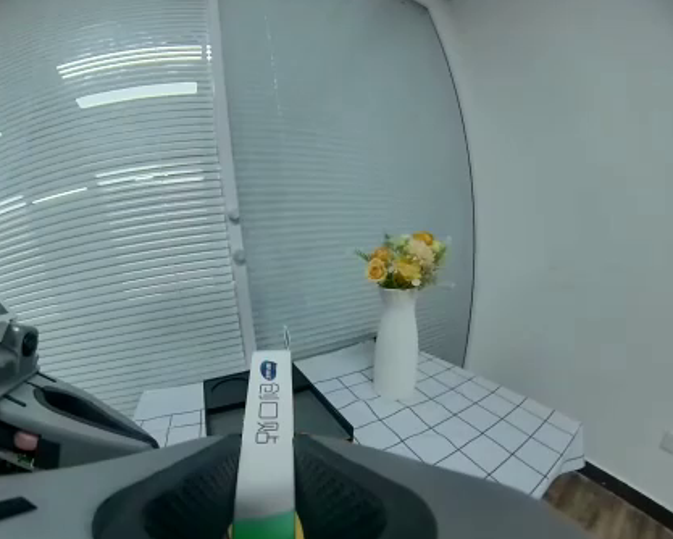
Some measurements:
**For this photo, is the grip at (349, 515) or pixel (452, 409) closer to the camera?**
the grip at (349, 515)

